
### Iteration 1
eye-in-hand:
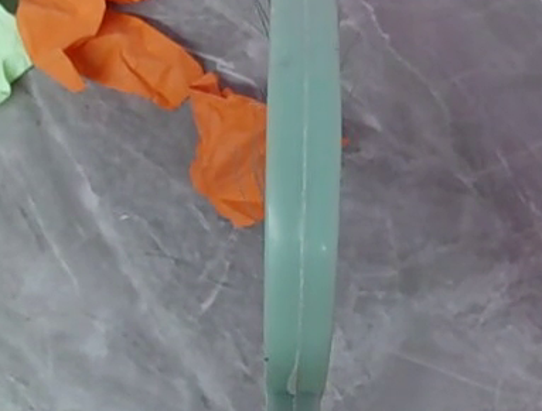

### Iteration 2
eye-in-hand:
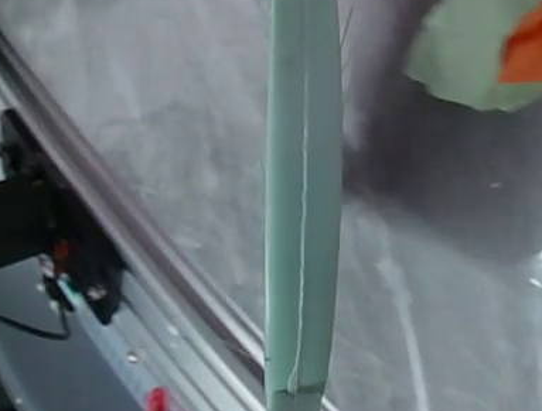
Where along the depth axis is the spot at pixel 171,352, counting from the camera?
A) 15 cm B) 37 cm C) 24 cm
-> B
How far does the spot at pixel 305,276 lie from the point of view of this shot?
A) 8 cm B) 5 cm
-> A
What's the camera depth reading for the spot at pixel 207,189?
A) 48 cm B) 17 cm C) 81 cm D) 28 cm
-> D
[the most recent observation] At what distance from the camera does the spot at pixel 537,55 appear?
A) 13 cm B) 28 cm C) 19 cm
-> A
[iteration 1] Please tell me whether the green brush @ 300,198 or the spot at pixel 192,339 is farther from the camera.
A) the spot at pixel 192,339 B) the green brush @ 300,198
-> A
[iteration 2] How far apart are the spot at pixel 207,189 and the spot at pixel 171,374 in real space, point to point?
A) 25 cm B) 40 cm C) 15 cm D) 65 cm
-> C
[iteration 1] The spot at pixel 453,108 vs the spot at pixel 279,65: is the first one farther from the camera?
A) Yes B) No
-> A
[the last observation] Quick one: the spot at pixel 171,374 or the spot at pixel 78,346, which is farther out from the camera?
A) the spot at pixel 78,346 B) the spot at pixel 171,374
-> A
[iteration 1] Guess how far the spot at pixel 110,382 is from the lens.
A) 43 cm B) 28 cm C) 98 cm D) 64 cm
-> B
